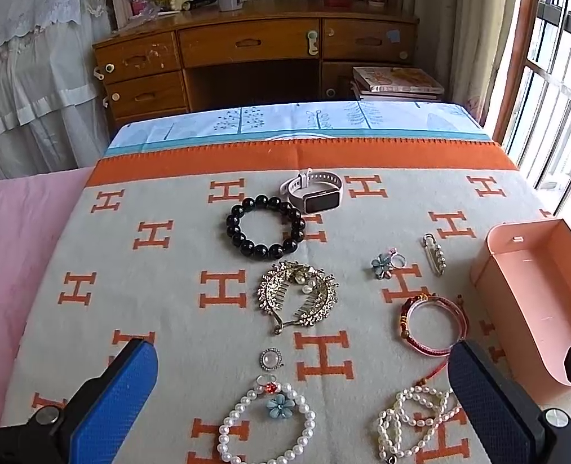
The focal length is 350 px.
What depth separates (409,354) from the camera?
0.267 m

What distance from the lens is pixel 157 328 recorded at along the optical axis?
0.982ft

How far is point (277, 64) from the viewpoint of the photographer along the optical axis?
125.2 centimetres

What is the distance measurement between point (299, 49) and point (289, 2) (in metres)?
0.317

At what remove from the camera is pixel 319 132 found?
523 mm

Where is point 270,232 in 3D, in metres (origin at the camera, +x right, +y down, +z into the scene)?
(-0.016, 0.000, 0.377)

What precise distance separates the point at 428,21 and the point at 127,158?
3.487 ft

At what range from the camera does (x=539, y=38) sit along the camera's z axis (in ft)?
2.274

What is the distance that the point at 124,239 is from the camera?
38.3 cm

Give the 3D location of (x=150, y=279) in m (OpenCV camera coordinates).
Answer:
(-0.140, 0.049, 0.340)

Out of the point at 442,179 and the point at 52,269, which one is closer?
the point at 52,269

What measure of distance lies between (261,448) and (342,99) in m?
1.196

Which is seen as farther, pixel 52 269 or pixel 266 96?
pixel 266 96

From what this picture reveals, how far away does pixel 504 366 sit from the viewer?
9.65 inches

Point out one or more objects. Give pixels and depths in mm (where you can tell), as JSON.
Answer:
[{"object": "pearl pin", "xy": [436, 251], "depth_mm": 336}, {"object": "pearl bracelet", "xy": [267, 425]}, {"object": "flower ring", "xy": [386, 264]}, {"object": "gold leaf comb", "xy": [297, 293], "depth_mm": 319}]

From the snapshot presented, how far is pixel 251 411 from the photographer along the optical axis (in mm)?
244

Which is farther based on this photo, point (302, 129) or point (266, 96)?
point (266, 96)

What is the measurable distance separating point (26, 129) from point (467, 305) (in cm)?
158.9
